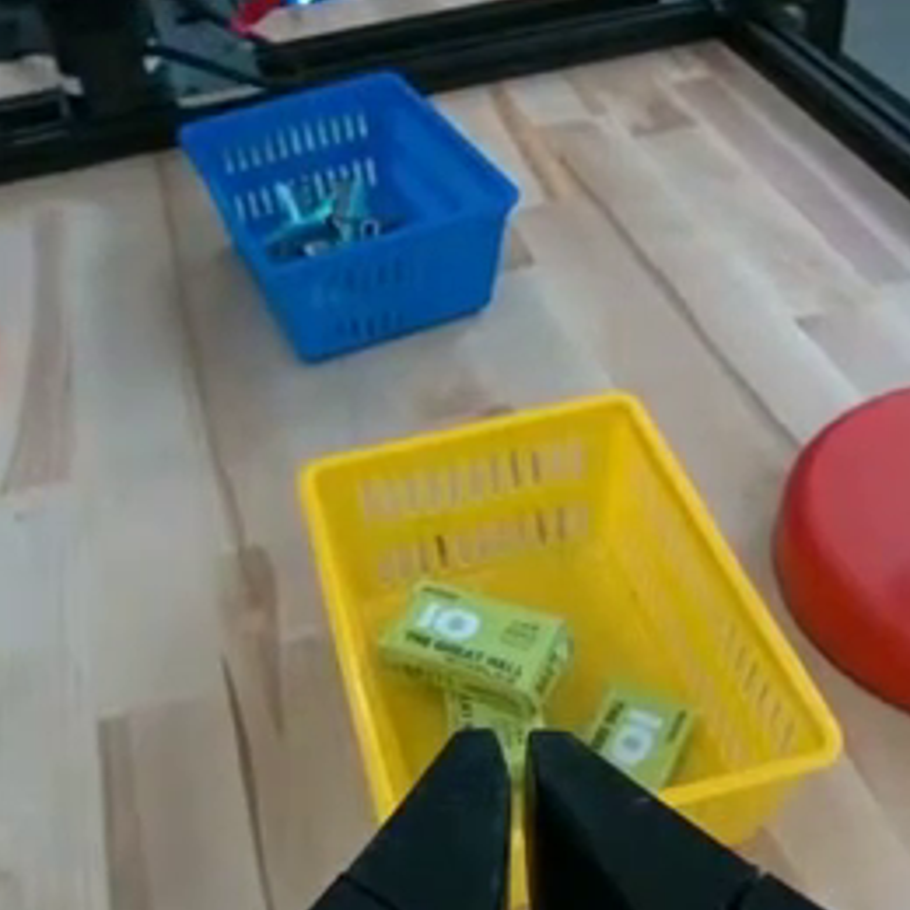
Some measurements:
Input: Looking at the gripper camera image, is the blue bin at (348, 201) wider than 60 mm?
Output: Yep.
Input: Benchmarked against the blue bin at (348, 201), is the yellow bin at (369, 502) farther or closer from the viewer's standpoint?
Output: Closer.
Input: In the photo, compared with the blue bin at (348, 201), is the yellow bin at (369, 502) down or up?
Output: Down.
